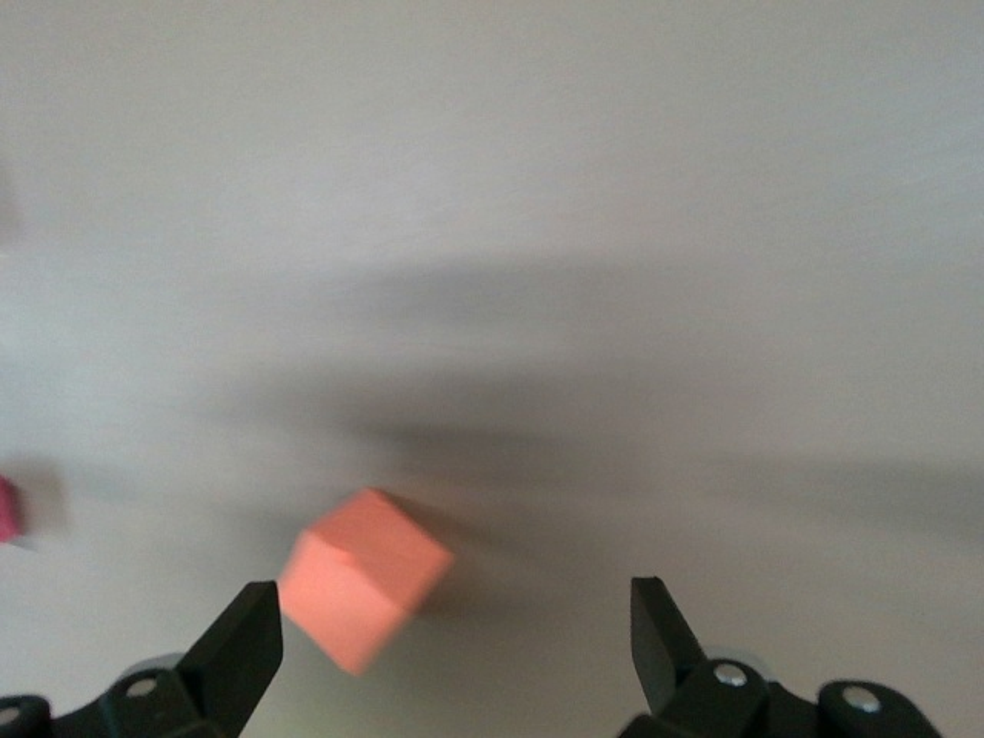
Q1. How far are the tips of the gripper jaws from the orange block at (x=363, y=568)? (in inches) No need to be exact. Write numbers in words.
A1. Six inches

